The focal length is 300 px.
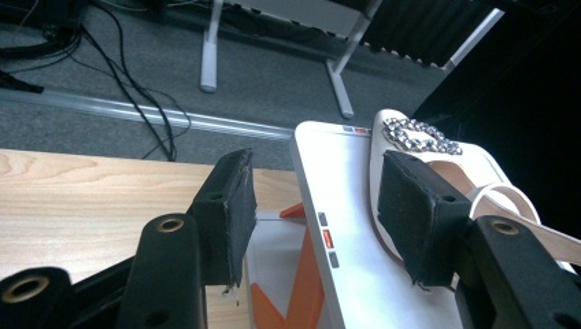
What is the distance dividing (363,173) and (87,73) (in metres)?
1.37

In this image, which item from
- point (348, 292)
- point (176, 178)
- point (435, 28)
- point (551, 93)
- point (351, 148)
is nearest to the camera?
point (348, 292)

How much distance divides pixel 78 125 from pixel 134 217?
3.145 feet

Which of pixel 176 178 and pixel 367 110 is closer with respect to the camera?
pixel 176 178

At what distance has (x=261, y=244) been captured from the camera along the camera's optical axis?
1.127ft

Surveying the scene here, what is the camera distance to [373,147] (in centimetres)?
22.5

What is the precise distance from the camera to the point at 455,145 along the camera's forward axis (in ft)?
0.73

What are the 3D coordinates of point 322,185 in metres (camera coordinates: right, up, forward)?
(0.022, -0.014, 0.205)

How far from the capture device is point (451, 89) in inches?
58.21

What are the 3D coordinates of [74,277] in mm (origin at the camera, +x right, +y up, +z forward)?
(-195, -102, 266)

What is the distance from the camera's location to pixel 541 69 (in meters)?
1.13

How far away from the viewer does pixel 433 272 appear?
8.0 centimetres

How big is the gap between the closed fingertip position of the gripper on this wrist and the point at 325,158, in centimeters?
11.2

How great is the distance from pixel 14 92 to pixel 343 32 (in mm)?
1542

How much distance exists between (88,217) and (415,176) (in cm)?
32.6

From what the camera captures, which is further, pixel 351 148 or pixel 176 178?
pixel 176 178

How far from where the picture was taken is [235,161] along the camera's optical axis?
9.5 cm

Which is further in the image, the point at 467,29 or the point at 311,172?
the point at 467,29

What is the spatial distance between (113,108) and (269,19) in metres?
1.26

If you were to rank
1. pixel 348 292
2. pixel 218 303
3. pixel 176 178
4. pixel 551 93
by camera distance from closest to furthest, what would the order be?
pixel 348 292 < pixel 218 303 < pixel 176 178 < pixel 551 93

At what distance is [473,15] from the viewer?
87.68 inches

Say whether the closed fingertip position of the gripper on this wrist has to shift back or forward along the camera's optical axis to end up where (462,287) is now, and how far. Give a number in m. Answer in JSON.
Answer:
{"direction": "back", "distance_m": 0.039}

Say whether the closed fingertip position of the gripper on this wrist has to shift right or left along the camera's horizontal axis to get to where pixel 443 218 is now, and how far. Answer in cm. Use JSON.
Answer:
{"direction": "right", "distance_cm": 2.9}

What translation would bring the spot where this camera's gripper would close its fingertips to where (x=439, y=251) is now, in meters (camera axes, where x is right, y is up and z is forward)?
(0.029, -0.021, -0.034)

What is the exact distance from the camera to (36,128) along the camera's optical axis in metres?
0.99

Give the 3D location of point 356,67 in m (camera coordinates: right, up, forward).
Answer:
(0.466, 0.682, 2.090)

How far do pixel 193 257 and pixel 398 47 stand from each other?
102.59 inches
